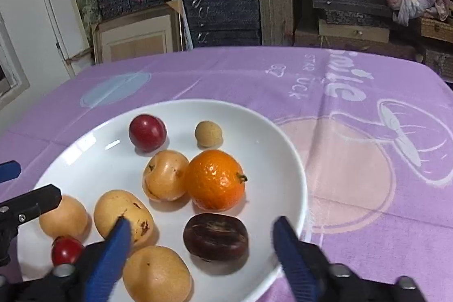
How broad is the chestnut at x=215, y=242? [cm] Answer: 4.5 cm
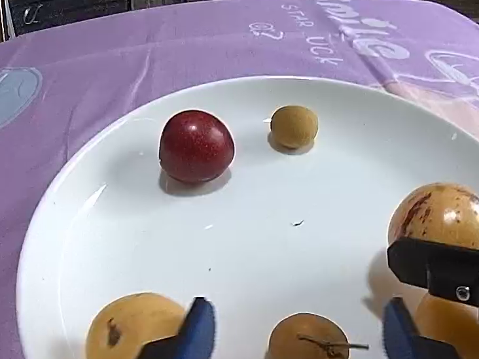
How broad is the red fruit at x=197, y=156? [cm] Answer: 4.1 cm
